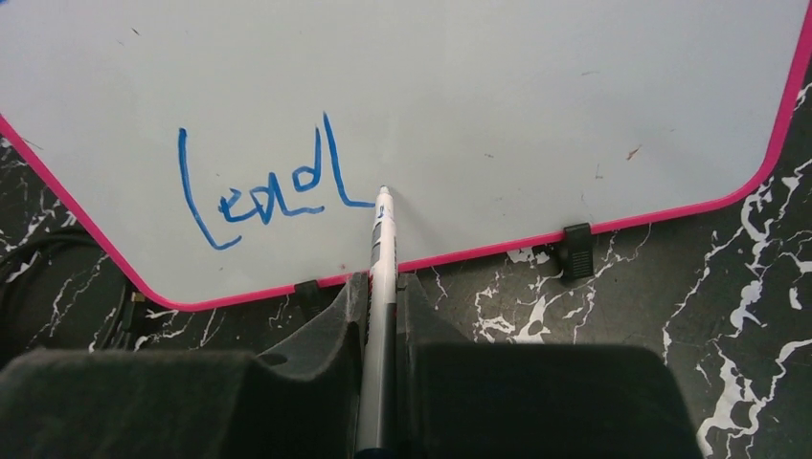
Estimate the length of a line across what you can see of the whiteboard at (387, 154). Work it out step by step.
Real size ≈ 35.7 cm
Opposite edges: (23, 154), (777, 154)
Size in the image = 777 - 23 = 754 px
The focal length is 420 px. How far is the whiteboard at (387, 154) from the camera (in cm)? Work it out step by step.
Distance = focal length × real size / size in the image = 420 × 35.7 / 754 = 19.9 cm
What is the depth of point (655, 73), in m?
0.174
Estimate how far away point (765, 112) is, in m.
0.183
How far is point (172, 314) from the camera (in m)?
0.282
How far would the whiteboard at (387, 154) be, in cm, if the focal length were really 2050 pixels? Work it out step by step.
Distance = focal length × real size / size in the image = 2050 × 35.7 / 754 = 97.1 cm
